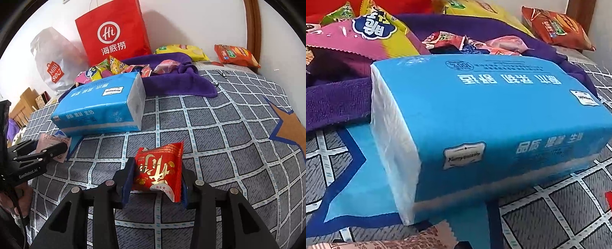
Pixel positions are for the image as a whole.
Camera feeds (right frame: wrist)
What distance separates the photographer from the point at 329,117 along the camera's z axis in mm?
154

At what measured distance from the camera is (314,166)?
0.451 feet

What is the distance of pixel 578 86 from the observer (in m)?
0.17

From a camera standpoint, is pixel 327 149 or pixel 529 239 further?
pixel 327 149

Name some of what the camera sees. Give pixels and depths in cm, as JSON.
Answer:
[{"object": "blue tissue pack", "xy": [488, 128], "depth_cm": 10.9}]

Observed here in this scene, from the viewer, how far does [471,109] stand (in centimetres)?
11.5

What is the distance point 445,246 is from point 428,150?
0.148 ft

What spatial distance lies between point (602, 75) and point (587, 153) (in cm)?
33.4

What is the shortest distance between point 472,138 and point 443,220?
51mm

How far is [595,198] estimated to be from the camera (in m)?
0.17

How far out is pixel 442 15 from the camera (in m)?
0.37

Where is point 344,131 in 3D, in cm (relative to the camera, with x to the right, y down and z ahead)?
(-8.1, 0.3, 16.9)

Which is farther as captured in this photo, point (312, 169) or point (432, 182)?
point (312, 169)

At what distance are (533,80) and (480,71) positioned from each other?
36 mm

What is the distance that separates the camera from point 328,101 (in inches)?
5.87

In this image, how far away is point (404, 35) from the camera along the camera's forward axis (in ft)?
0.69

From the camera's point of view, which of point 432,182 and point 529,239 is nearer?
point 432,182

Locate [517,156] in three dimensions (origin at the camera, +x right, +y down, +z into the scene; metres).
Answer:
(0.029, 0.014, 0.120)
